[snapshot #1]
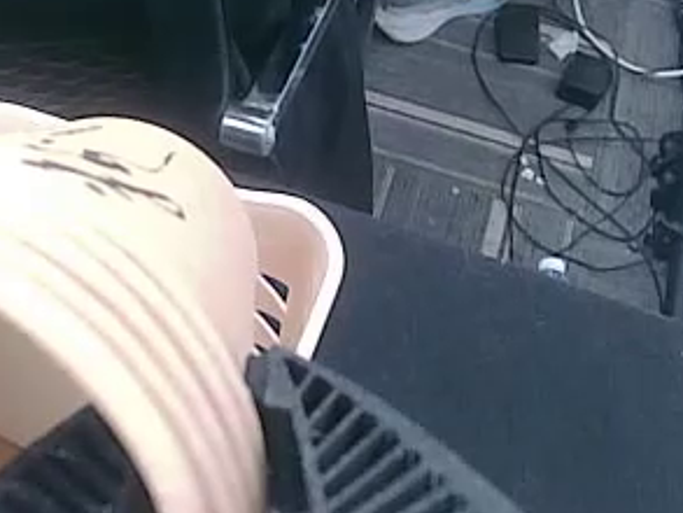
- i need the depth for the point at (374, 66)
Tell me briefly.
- I'd say 102 centimeters.
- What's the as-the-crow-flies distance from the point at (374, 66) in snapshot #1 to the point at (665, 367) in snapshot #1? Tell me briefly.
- It comes to 66 centimeters.
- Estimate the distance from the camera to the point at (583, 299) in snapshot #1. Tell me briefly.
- Its depth is about 42 centimeters.
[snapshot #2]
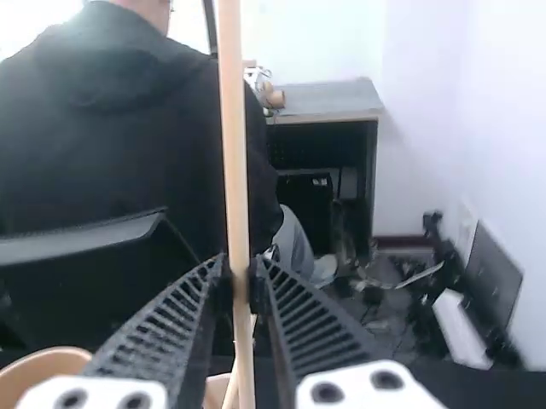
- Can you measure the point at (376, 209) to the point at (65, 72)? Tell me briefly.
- Straight line: 92 centimeters.
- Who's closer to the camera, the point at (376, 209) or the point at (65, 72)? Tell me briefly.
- Going with the point at (65, 72).
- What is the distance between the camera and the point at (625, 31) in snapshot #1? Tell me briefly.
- About 108 centimeters.
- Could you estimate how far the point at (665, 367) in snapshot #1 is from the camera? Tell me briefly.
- Estimated at 41 centimeters.
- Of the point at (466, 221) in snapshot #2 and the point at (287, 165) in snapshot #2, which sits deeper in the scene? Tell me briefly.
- The point at (287, 165) in snapshot #2 is deeper.
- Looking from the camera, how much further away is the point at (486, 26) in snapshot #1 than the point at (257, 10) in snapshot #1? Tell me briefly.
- Just about 56 centimeters.
